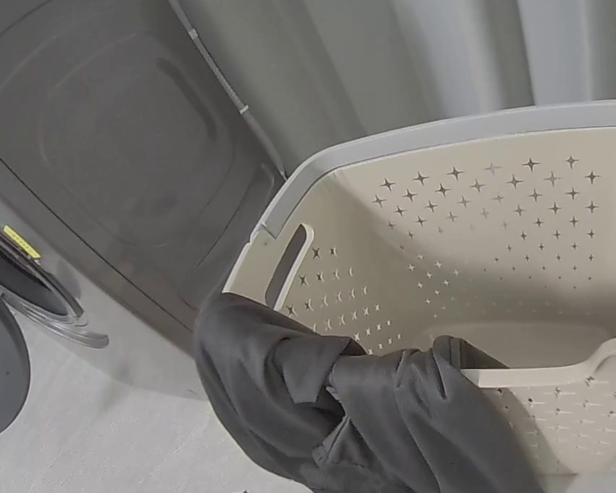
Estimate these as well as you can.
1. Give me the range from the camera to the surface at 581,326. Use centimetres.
44.0cm.
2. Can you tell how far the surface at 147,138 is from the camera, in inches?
20.3in.
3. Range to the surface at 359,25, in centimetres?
61.4cm.
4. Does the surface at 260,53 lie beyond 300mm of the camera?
Yes.
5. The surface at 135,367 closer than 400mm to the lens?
No.
